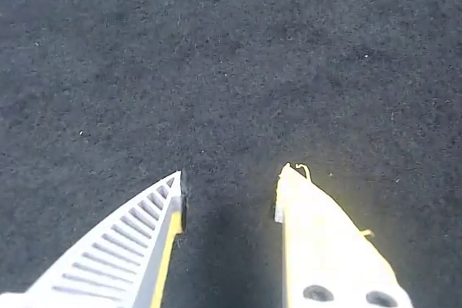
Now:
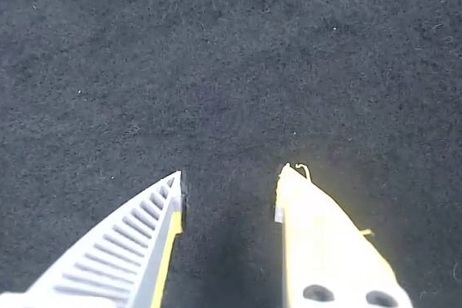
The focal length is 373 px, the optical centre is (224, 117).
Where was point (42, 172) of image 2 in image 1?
[33, 228]
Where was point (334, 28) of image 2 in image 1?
[366, 56]
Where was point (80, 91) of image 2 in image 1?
[81, 132]
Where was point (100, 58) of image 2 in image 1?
[105, 95]
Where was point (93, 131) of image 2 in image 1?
[95, 178]
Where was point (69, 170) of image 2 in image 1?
[65, 225]
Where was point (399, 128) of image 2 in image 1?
[455, 166]
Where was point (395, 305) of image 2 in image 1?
on the gripper
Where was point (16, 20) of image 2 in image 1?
[16, 58]
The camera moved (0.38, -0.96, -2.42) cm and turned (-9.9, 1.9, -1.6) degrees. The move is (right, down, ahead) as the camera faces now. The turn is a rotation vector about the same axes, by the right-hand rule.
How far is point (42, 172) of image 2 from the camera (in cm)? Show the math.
Match in image 1: (33, 228)
Lens distortion: small
Corrected for the turn = (33, 228) rotated by (9.9, -1.9, 1.6) degrees = (22, 157)
Shift in x = 22 − 42 = -20 px
Pixels from centre = 22 − 224 = -202 px
Depth = (focal length × move right − pixels from centre × move ahead) / shift = (373 × 0.38 − (-202) × (-2.42)) / (-20) = (141.74 − 488.84) / (-20) = -347.1 / (-20) = 17.4 cm
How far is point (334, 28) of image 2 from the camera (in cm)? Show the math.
Match in image 1: (366, 56)
Lens distortion: small
Corrected for the turn = (366, 56) rotated by (9.9, -1.9, 1.6) degrees = (360, -8)
Shift in y = -8 − 28 = -36 px
Pixels from centre = -8 − 117 = -125 px
Depth = (focal length × move down − pixels from centre × move ahead) / shift = (373 × (-0.96) − (-125) × (-2.42)) / (-36) = (-358.08 − 302.5) / (-36) = -660.58 / (-36) = 18.3 cm
